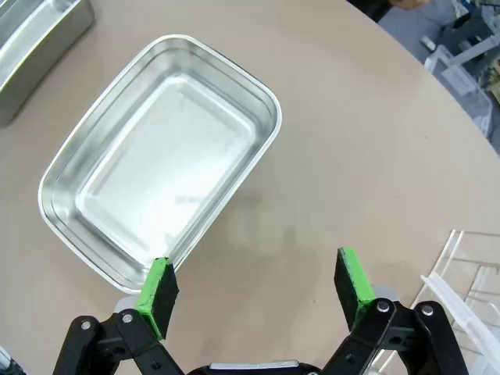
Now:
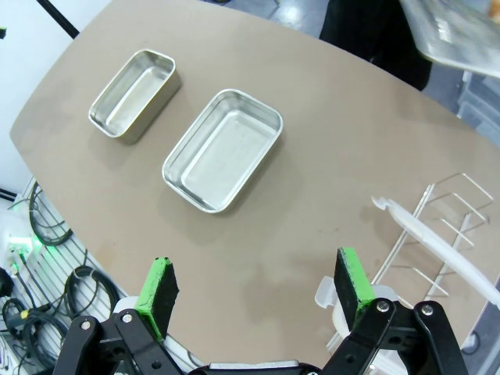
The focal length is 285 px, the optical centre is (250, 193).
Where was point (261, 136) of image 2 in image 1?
[224, 128]
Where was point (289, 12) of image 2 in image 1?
out of view
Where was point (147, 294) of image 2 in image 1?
on the gripper
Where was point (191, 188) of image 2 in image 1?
[96, 218]
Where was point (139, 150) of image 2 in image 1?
[14, 136]
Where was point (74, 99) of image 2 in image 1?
out of view
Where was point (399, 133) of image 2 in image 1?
[430, 149]
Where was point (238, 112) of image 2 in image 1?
[186, 79]
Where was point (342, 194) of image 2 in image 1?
[352, 241]
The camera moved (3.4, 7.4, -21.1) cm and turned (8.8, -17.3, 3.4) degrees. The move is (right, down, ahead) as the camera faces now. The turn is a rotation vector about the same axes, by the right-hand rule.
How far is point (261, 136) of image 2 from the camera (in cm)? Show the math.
Same point in image 1: (224, 128)
Lens distortion: small
Without the rotation = (224, 128) rotated by (-8.8, 17.3, -3.4) degrees = (308, 172)
Disparity in x = 308 - 261 = 47 px
Pixels from centre = 308 - 250 = 58 px
Depth = (focal length · move right - pixels from centre · move ahead) / disparity = (285 · 3.4 - 58 · (-21.1)) / 47 = (969 - (-1223.8)) / 47 = 2192.8 / 47 = 46.7 cm
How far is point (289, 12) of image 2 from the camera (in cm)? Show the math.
Same point in image 1: out of view, so can't triangulate
Depth ≈ 160.1 cm
